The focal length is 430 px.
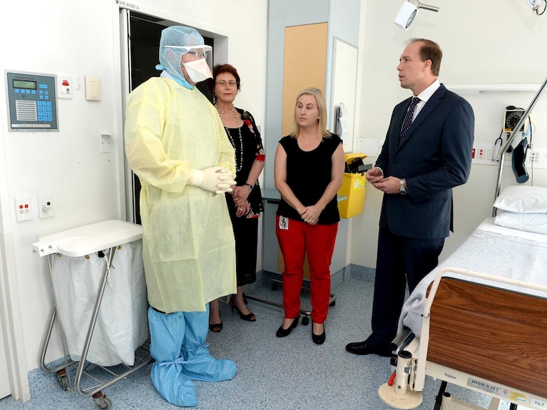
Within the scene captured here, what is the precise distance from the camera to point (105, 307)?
2015 millimetres

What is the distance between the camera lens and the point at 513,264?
196cm

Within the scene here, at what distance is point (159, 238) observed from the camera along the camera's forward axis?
6.56 ft

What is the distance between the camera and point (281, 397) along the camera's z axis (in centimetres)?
210

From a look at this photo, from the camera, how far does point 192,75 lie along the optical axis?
2.03m

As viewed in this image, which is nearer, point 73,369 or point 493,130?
point 73,369

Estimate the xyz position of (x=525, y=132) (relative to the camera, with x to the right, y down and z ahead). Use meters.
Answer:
(1.75, -0.50, 2.93)

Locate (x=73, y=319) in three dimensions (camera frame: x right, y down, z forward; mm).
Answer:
(-934, 532, 2022)

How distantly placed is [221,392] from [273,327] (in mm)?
732

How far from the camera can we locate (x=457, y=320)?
1311 mm

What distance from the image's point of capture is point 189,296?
2.05m

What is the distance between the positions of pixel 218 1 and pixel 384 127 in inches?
63.7

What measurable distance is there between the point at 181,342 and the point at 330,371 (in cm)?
82

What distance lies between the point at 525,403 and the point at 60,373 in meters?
2.02

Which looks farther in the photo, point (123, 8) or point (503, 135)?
point (503, 135)

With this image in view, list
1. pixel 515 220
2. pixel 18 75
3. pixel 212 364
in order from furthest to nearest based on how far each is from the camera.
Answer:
pixel 515 220
pixel 212 364
pixel 18 75

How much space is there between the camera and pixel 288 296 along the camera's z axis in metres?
2.68

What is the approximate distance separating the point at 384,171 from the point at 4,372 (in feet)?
7.11

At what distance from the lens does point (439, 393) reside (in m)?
1.69

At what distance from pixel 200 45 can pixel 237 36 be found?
44.1 inches

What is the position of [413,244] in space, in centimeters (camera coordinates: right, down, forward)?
(72, 21, 219)

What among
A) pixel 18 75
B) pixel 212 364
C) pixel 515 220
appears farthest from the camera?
pixel 515 220
